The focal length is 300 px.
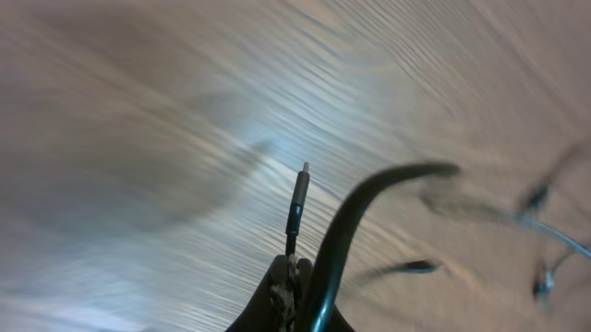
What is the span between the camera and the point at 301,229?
256 millimetres

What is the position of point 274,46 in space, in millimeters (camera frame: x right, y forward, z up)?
(-16, 224, 90)

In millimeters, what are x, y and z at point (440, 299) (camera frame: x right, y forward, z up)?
(154, 318, -142)

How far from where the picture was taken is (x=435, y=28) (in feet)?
0.85

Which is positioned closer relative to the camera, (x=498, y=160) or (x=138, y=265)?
(x=138, y=265)

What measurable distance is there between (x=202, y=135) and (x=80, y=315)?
15.9cm

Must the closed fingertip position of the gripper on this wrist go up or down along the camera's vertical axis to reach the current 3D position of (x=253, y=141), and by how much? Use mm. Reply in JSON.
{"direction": "up", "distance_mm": 53}

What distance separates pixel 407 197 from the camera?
0.926ft

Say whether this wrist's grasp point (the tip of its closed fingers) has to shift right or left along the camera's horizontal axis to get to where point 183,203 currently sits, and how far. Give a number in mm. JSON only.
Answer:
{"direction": "left", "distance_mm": 84}

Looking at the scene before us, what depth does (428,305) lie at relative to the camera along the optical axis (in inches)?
12.35

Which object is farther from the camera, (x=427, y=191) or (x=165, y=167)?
(x=427, y=191)

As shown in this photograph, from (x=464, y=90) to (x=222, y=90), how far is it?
0.22 metres

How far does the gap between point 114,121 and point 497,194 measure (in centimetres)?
36.0

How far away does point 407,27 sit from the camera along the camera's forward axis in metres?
0.25

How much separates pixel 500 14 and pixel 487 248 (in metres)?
0.24

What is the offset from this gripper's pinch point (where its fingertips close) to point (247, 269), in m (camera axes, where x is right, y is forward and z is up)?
(-0.039, 0.153, -0.052)

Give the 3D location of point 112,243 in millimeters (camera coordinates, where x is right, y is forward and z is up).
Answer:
(-133, 214, -56)

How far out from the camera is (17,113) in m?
0.19

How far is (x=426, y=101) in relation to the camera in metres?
0.27

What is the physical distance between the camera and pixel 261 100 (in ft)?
0.75

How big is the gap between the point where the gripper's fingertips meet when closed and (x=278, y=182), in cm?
15.0

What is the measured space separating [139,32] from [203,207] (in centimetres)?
12.9

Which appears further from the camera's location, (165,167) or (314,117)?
(314,117)

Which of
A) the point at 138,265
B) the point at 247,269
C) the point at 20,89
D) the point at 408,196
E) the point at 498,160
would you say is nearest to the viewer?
the point at 20,89

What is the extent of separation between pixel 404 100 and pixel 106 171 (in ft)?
0.79

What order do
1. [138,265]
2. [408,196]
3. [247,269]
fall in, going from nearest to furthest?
[138,265]
[247,269]
[408,196]

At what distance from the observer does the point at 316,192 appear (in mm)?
254
